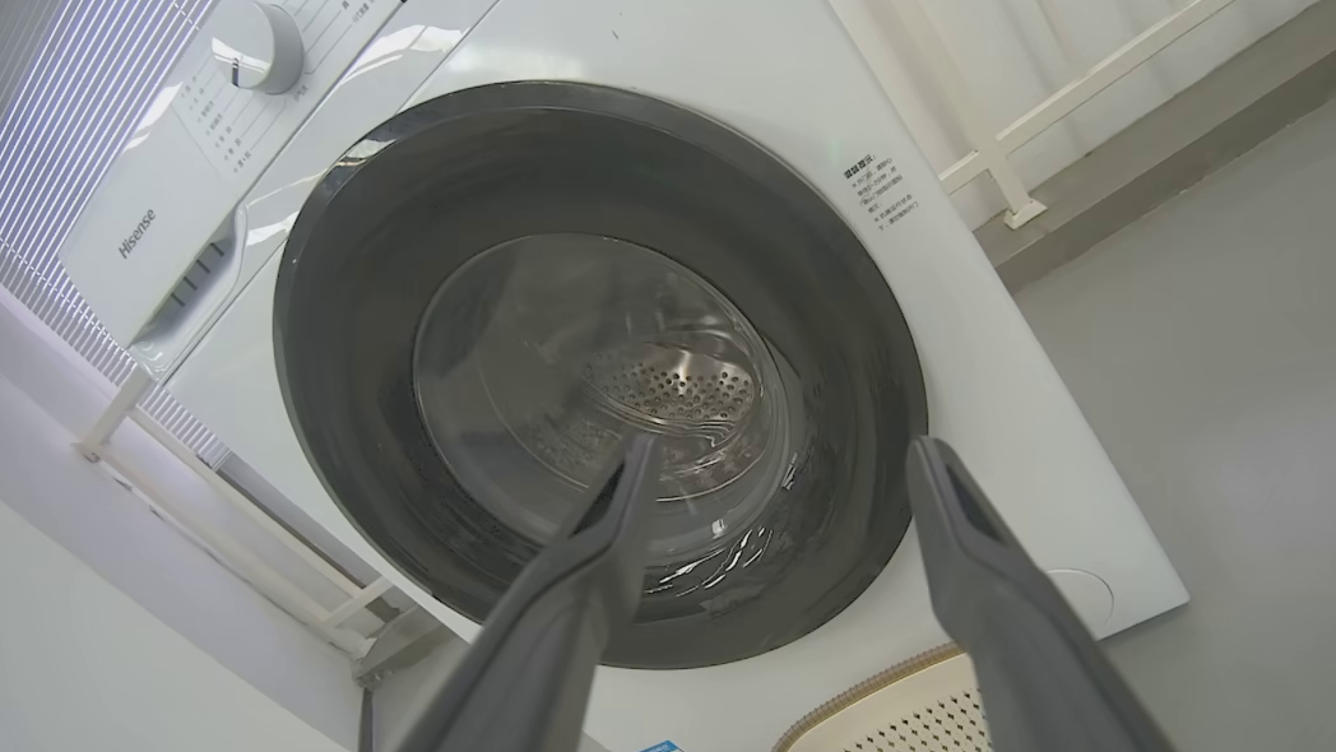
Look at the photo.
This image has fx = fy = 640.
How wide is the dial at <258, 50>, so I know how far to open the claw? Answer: 5.7 centimeters
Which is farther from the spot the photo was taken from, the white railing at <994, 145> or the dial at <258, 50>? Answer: the white railing
